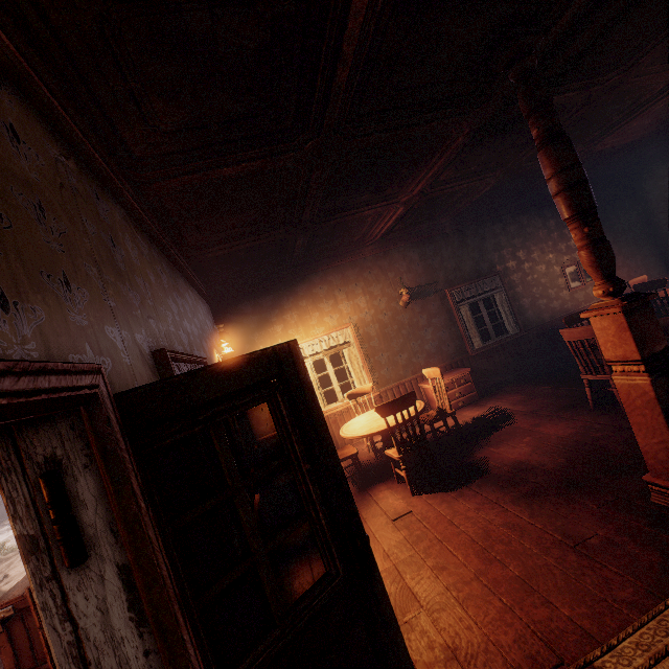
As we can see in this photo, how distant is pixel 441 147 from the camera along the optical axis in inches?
163

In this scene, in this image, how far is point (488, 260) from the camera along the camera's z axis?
8211mm

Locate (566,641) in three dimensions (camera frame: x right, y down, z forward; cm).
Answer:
(136, 180, 196)

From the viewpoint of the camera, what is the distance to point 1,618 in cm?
333

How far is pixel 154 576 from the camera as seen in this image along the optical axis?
1090mm

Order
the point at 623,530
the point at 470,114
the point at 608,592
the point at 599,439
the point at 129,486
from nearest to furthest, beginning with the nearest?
the point at 129,486
the point at 608,592
the point at 623,530
the point at 470,114
the point at 599,439

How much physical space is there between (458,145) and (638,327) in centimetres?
300

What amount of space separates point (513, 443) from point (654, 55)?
16.0ft

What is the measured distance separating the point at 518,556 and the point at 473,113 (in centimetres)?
428

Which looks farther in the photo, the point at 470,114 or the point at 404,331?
the point at 404,331

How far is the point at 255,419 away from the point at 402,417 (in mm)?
3578

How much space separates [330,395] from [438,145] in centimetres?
611

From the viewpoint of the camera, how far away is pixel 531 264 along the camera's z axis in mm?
8438

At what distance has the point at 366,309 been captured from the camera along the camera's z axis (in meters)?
7.45

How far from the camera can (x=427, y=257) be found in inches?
311

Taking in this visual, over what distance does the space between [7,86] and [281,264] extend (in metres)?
5.10

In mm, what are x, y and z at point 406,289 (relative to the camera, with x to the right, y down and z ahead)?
(1580, -1003, 7379)

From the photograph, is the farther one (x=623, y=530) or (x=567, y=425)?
(x=567, y=425)

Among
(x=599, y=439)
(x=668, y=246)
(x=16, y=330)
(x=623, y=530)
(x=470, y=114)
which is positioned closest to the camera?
(x=16, y=330)

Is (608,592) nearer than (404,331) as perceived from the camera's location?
Yes

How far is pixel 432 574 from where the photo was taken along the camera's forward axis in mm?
2826

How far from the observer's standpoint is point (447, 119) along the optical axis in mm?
3568

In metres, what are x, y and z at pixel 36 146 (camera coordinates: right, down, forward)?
(-1.40, -0.88, 1.57)
